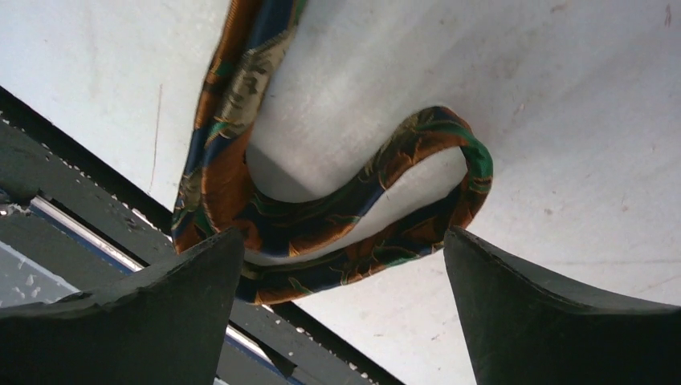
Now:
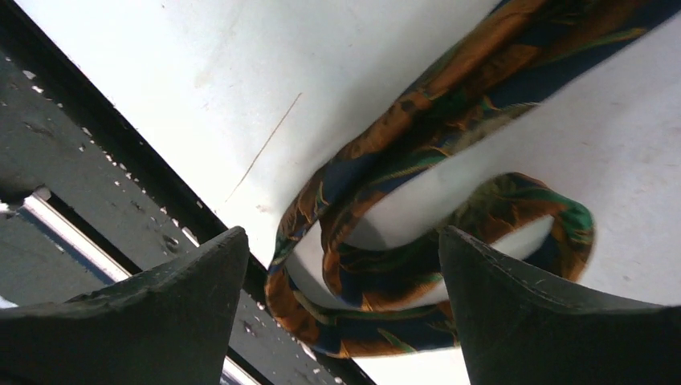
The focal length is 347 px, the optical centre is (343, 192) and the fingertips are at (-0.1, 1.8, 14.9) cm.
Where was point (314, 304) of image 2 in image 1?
[248, 262]
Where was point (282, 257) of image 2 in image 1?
[176, 223]
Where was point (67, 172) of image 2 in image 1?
[46, 177]
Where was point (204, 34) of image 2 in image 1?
[79, 54]
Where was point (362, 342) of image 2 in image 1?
[272, 290]
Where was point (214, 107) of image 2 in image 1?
[110, 109]
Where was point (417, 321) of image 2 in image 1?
[322, 266]
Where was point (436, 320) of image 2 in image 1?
[338, 263]
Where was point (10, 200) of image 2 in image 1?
[22, 203]
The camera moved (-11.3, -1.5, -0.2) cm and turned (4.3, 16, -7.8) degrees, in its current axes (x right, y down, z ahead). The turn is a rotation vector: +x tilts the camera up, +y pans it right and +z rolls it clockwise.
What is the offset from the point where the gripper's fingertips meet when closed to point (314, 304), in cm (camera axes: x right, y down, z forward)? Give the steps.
Same point in image 1: (248, 262)
Lens distortion: small
With the camera's turn undone = (248, 262) rotated by (-4.3, -16, 7.8) degrees = (117, 278)
Shift in x = 117 - 314 = -197 px
Pixels from centre = 117 - 343 = -226 px
Depth = (focal length * move right - pixels from centre * move ahead) / shift = (347 * (-11.3) - (-226) * (-0.2)) / (-197) = (-3921.1 - 45.2) / (-197) = -3966.3 / (-197) = 20.1 cm
Right of the camera = (x - centre x) * depth / focal length = (314 - 343) * 20.1 / 347 = -1.7 cm
Down from the camera = (y - centre y) * depth / focal length = (304 - 192) * 20.1 / 347 = 6.5 cm
From the fingertips = (right, down, depth) - fingertips = (-1.7, 6.5, 20.1) - (-0.1, 1.8, 14.9) = (-1.6, 4.7, 5.2) cm
Between the fingers? no
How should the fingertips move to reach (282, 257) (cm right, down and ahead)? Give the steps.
Same point in image 1: (176, 223)
Lens distortion: small
With the camera's turn undone = (176, 223) rotated by (-4.3, -16, 7.8) degrees = (26, 223)
Shift in x = 26 - 282 = -256 px
Pixels from centre = 26 - 343 = -317 px
Depth = (focal length * move right - pixels from centre * move ahead) / shift = (347 * (-11.3) - (-317) * (-0.2)) / (-256) = (-3921.1 - 63.4) / (-256) = -3984.5 / (-256) = 15.6 cm
Right of the camera = (x - centre x) * depth / focal length = (282 - 343) * 15.6 / 347 = -2.7 cm
Down from the camera = (y - centre y) * depth / focal length = (257 - 192) * 15.6 / 347 = 2.9 cm
From the fingertips = (right, down, depth) - fingertips = (-2.7, 2.9, 15.6) - (-0.1, 1.8, 14.9) = (-2.6, 1.1, 0.7) cm
Between the fingers? maybe
